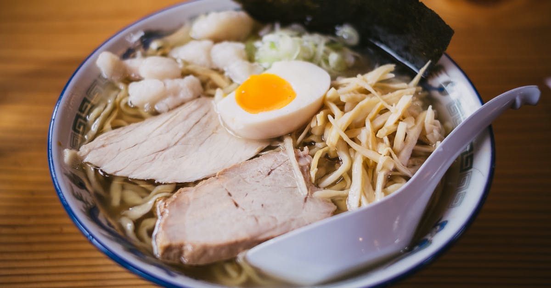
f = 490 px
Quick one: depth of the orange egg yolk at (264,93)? 0.245 m
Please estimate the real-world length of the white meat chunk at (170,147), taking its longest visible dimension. 0.094 m
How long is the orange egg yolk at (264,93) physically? 0.029 m
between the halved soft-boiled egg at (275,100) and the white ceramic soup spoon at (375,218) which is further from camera The halved soft-boiled egg
